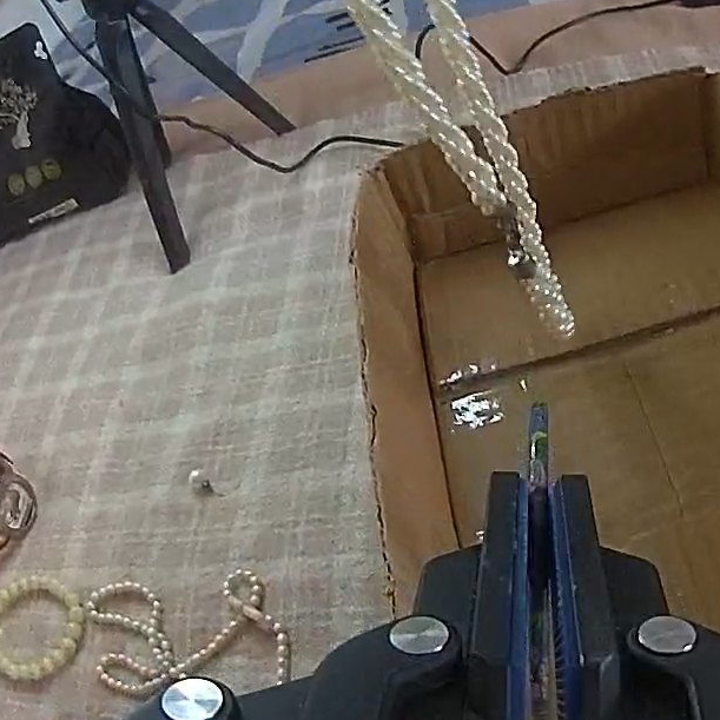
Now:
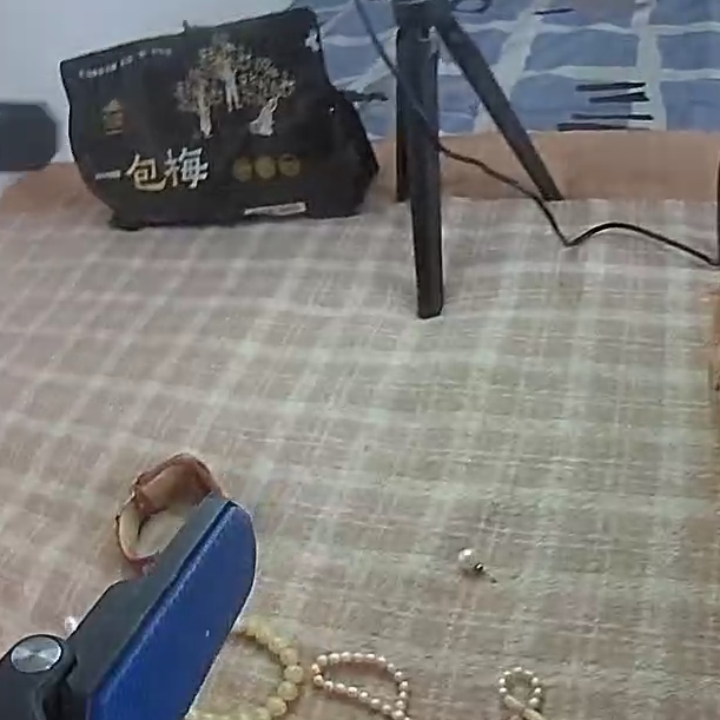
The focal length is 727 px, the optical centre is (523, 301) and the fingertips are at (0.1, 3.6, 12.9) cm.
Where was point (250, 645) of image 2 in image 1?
[47, 597]
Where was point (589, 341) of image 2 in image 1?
[305, 254]
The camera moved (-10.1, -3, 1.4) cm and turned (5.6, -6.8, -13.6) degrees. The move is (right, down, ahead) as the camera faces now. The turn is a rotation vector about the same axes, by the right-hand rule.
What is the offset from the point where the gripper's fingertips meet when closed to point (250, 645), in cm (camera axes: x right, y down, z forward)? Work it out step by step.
Match in image 1: (47, 597)
Lens distortion: too large to triangulate
Estimated depth ≈ 25.2 cm
Right of the camera ≈ -10.9 cm
Down from the camera ≈ 13.7 cm
Offset = (right, down, depth) − fingertips = (-10.9, 13.7, 25.2) − (0.1, 3.6, 12.9) = (-11.0, 10.1, 12.3) cm
Between the fingers? no
